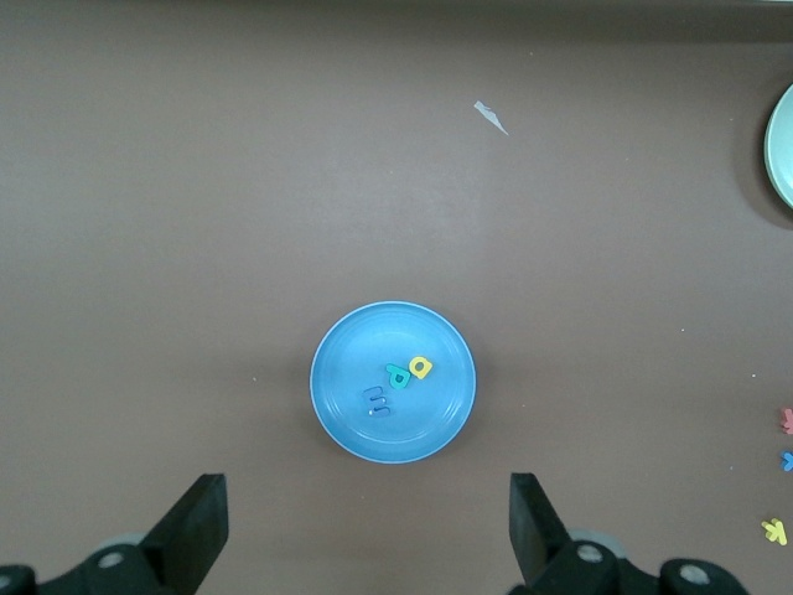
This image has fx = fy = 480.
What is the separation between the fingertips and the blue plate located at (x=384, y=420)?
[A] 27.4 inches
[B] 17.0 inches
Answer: B
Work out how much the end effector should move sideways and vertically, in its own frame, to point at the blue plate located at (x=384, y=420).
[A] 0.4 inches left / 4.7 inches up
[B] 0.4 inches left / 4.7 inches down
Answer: B
